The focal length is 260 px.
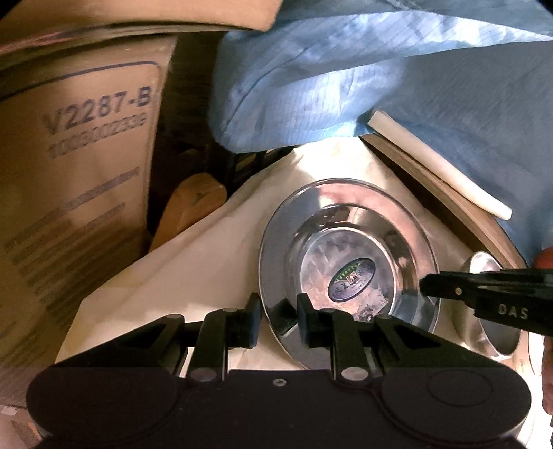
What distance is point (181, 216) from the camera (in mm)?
153

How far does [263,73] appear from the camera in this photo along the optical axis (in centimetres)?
11.4

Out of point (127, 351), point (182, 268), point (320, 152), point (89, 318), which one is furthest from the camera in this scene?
point (320, 152)

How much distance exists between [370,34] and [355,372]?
149mm

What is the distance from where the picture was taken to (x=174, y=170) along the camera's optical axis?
0.164 metres

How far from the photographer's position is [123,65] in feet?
0.234

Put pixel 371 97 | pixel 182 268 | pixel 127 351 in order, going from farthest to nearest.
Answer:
pixel 371 97 > pixel 182 268 > pixel 127 351

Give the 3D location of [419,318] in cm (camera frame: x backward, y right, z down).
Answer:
(-17.8, 11.0, 6.4)

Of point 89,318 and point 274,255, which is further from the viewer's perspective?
point 274,255

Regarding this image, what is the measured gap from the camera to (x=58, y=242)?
0.094 metres

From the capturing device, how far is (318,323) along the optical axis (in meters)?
0.103

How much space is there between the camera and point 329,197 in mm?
196

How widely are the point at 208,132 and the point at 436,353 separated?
0.577 ft

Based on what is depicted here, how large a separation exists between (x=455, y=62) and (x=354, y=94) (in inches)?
4.61

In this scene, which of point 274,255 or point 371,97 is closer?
point 274,255

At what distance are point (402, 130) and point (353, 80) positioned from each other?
0.269ft

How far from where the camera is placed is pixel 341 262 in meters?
0.197

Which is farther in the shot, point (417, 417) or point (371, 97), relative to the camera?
point (371, 97)

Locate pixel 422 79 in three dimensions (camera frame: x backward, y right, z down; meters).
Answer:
(-0.191, 0.138, -0.155)

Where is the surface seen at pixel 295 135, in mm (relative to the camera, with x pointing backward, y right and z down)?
(-197, 11, -82)

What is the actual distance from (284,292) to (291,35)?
0.149 meters

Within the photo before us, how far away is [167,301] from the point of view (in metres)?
0.128

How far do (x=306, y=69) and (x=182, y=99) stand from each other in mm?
74
